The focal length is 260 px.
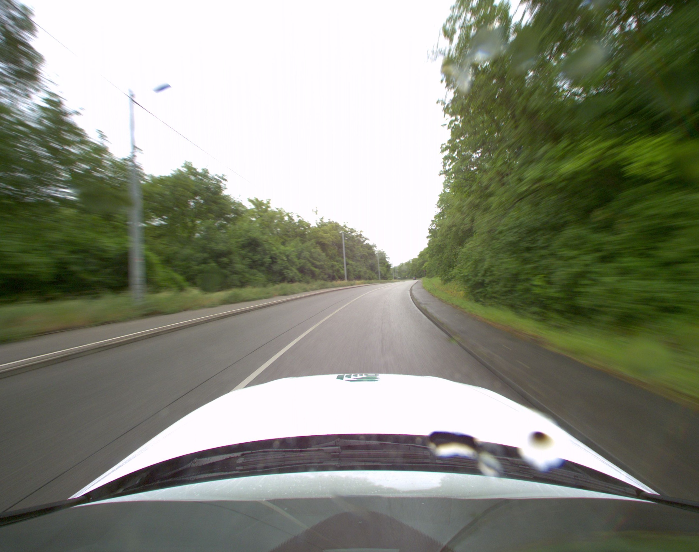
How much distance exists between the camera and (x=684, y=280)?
4849mm

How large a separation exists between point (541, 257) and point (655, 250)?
367cm

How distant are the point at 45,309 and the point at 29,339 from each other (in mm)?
2204

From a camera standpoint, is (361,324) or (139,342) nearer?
(139,342)

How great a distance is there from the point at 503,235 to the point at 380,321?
6.26 m

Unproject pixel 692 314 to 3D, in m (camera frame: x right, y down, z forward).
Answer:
(6.01, 0.71, 4.64)

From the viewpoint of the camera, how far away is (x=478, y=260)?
1233cm

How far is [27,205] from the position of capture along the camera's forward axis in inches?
548

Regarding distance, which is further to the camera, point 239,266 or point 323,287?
point 323,287

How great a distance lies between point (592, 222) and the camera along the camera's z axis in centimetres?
818

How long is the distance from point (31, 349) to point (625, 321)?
40.9 ft

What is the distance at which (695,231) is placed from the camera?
5.17 metres

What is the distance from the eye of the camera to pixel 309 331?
726 cm

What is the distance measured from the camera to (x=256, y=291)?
59.9 ft

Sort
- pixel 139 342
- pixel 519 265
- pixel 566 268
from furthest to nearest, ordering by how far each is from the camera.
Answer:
pixel 519 265, pixel 566 268, pixel 139 342

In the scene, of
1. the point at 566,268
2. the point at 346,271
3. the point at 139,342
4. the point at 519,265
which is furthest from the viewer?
the point at 346,271

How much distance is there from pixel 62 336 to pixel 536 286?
13.1 m

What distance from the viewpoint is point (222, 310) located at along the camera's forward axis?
11.2m

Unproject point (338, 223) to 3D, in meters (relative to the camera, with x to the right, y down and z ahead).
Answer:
(-4.18, -12.74, 66.39)

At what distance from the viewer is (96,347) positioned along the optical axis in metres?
5.39

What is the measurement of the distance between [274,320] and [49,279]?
9.13m

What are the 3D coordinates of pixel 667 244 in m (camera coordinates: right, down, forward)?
(6.11, -0.59, 5.11)

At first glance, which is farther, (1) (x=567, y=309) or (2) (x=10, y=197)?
(2) (x=10, y=197)
